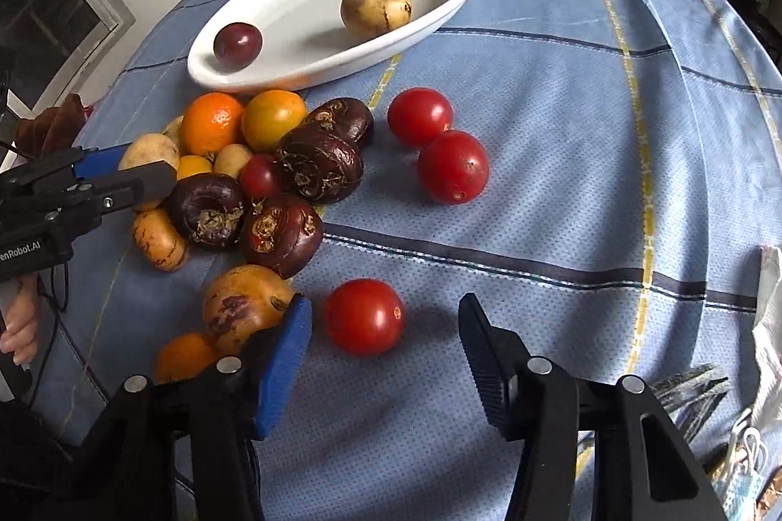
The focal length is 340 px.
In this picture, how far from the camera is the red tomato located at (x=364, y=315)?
It's about 114 millimeters away.

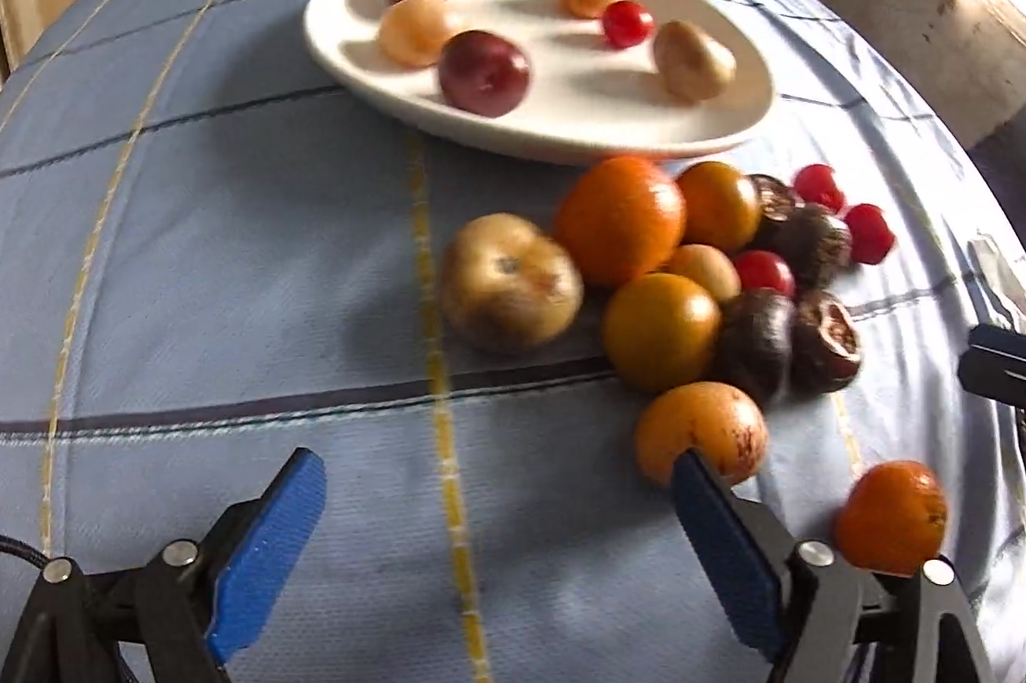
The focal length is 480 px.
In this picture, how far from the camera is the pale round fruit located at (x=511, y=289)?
It's about 138 millimeters away.

